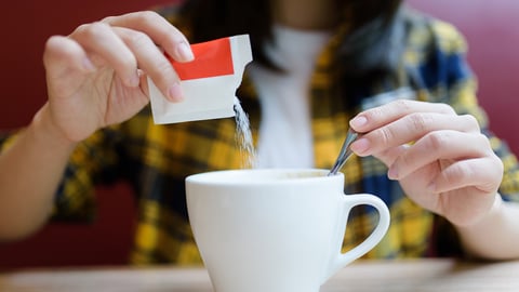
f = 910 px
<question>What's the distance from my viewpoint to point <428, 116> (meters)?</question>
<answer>~0.529 meters</answer>
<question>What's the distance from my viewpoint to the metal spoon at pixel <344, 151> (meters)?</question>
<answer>~0.516 meters</answer>
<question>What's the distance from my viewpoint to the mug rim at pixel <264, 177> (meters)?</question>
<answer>~0.522 meters</answer>
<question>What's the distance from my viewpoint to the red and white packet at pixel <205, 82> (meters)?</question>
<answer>~0.503 meters</answer>
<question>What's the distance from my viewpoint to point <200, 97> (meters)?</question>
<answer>~0.506 meters</answer>
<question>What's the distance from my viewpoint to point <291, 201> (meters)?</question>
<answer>~0.461 meters</answer>
